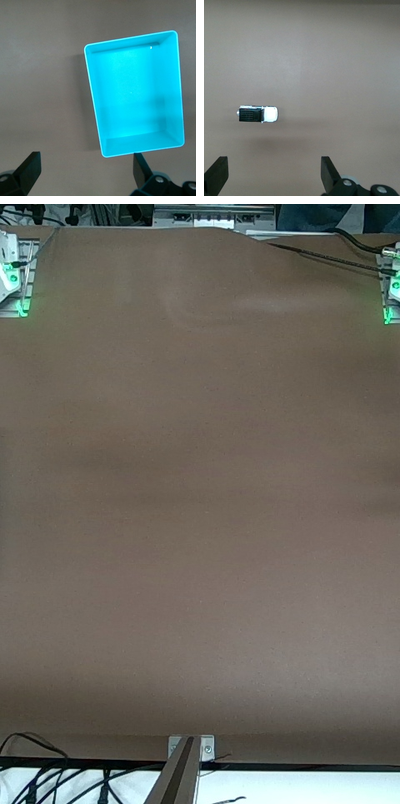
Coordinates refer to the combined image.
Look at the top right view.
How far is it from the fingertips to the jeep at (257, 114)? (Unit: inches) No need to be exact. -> I'd put it at 14 inches.
